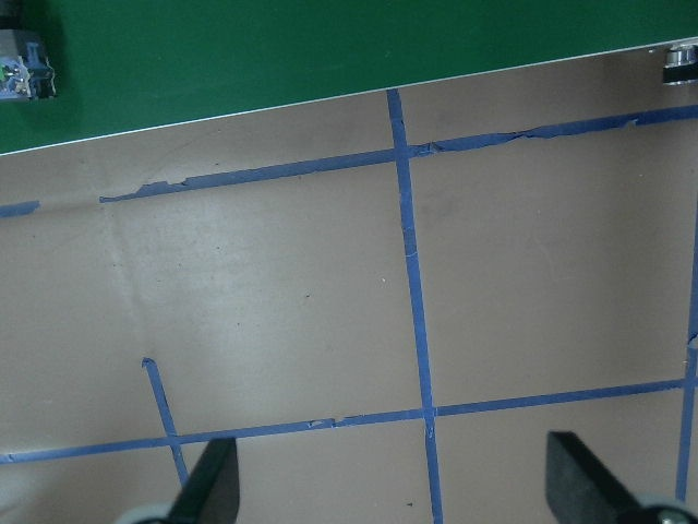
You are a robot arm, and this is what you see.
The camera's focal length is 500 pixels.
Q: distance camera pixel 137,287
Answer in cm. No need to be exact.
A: It's roughly 43 cm from the lens.
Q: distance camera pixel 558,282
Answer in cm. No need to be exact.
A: It's roughly 43 cm from the lens.
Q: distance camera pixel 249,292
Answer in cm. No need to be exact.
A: It's roughly 43 cm from the lens.
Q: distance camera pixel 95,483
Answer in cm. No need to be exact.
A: It's roughly 50 cm from the lens.
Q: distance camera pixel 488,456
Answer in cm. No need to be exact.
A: It's roughly 48 cm from the lens.
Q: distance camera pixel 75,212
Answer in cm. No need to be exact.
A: It's roughly 42 cm from the lens.
